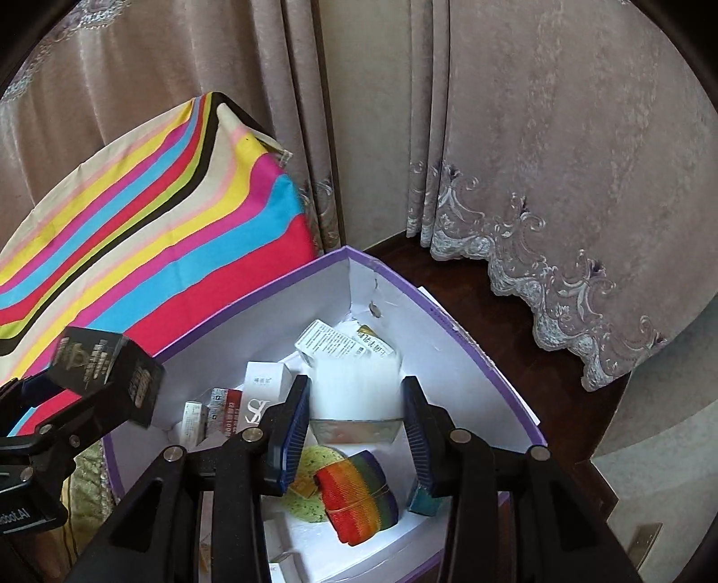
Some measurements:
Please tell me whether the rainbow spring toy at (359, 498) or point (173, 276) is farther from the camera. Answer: point (173, 276)
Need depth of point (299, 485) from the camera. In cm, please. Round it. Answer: 19
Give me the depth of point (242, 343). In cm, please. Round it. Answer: 25
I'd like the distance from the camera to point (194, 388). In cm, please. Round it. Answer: 25
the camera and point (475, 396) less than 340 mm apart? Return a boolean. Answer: true
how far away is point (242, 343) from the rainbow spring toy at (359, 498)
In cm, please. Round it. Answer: 18
